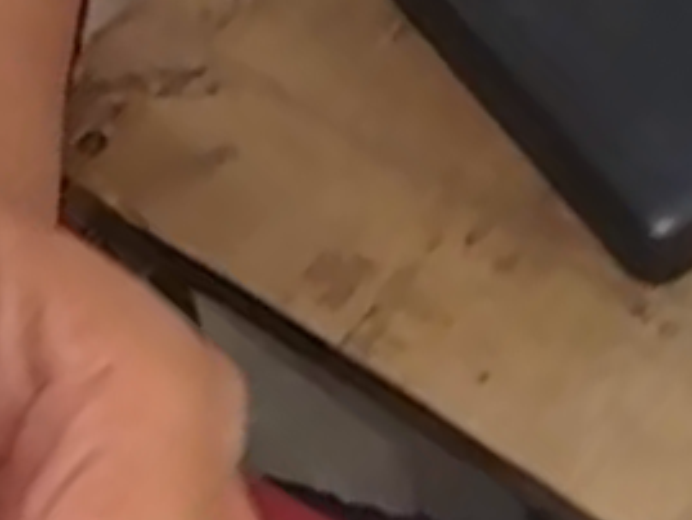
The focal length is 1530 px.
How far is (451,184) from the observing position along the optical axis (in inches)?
15.62

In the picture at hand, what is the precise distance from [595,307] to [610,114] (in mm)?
48

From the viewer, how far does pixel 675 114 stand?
1.230 feet

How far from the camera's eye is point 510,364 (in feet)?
1.194

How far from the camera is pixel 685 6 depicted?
0.395 m

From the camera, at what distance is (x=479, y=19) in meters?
0.401

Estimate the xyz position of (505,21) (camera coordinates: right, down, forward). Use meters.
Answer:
(0.041, -0.062, 0.396)

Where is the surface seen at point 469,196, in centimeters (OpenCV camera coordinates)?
(3.2, -1.6, 39.3)

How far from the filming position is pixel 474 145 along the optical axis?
15.98 inches

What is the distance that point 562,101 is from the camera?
0.380m

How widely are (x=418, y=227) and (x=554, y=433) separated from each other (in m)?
0.069

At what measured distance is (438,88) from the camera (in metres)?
0.419

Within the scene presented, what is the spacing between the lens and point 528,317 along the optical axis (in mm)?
372

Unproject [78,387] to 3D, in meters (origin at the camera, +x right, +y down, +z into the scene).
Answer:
(-0.029, 0.014, 0.178)
